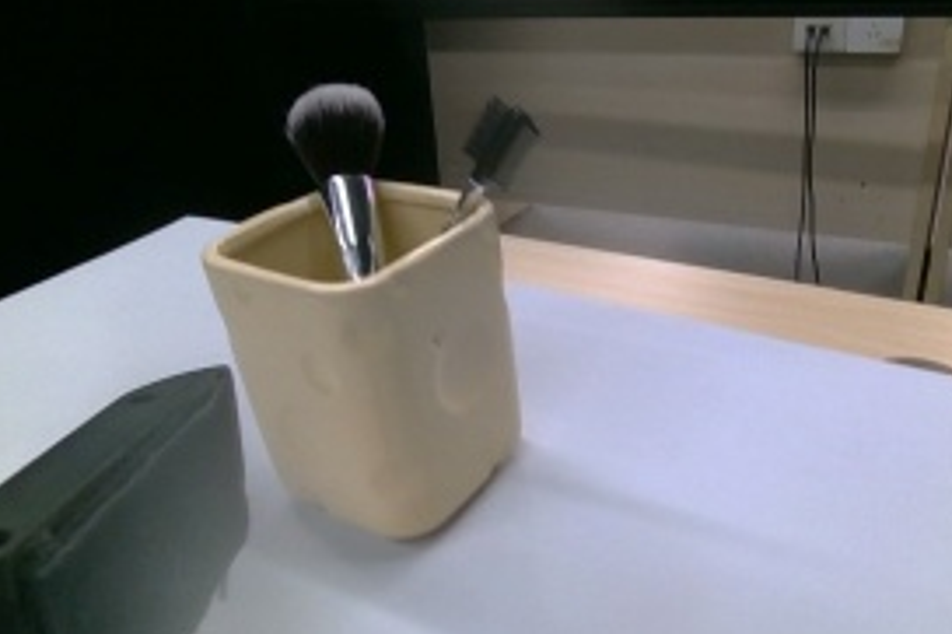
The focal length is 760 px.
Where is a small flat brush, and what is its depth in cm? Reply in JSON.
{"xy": [498, 141], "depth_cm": 25.7}
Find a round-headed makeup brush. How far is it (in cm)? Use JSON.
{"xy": [341, 141], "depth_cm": 28.1}
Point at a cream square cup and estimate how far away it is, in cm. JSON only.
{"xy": [372, 373], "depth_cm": 23.7}
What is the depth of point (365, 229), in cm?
28.2
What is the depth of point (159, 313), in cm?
46.6
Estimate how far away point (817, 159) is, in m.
1.394
